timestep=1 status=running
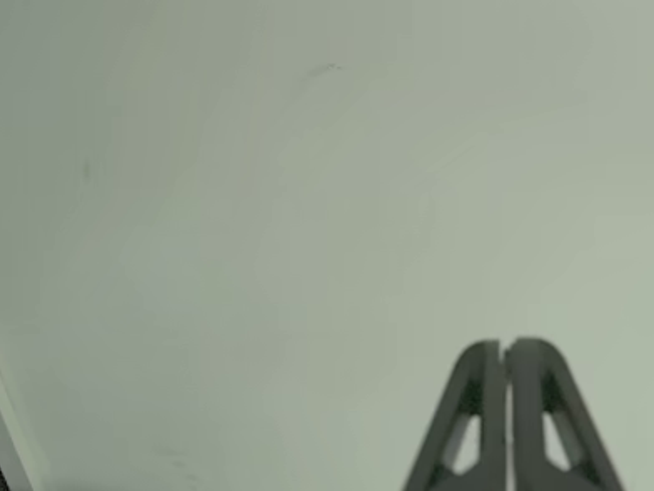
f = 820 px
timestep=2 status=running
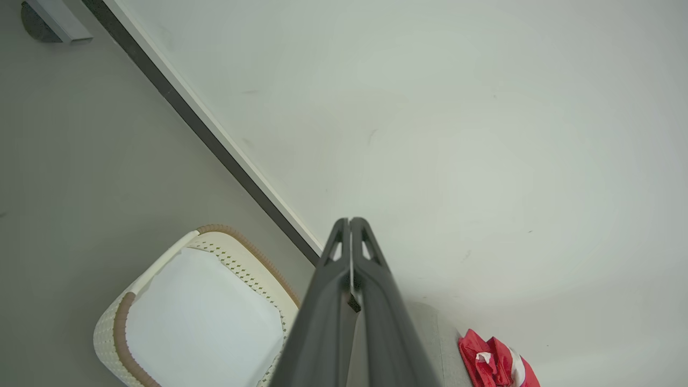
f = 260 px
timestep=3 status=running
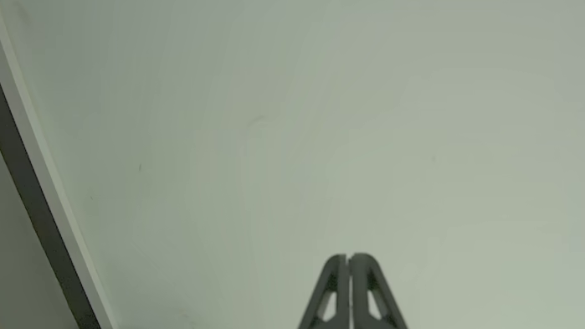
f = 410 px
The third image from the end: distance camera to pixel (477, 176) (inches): 22.9
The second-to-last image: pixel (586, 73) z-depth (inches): 17.6
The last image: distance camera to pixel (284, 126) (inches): 22.7
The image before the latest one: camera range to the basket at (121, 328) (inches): 10.5
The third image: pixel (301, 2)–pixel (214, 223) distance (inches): 13.4
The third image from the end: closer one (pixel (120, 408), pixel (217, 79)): pixel (217, 79)
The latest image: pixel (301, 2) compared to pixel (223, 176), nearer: pixel (301, 2)
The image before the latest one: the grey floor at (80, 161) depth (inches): 16.4
